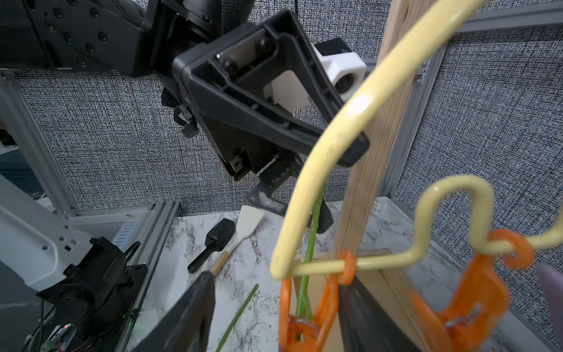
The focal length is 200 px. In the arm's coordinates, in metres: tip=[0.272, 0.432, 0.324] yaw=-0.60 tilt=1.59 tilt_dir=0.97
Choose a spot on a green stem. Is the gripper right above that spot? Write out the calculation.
Green stem: at (223, 339)
Where the gripper would land: (274, 306)
Gap right in the picture ≈ -0.079 m
Gap up in the picture ≈ 0.122 m (measured parallel to the ground, though from here the point appears below the landing spot)
Picture right, in the arm's axes = (cos(yaw), sin(yaw)) = (cos(-0.60), sin(-0.60)) = (0.825, -0.565)
Picture up, in the arm's axes = (-sin(yaw), cos(yaw)) = (0.565, 0.825)
Move = gap right * picture right + gap up * picture up = -0.079 * (0.825, -0.565) + 0.122 * (0.565, 0.825) = (0.004, 0.145) m
New position = tip + move = (0.272, 0.432) + (0.004, 0.145) = (0.276, 0.577) m
Distance to move = sqrt(0.004^2 + 0.145^2) = 0.145 m
Lined up (within 0.02 m)? 0.145 >= 0.02, so no
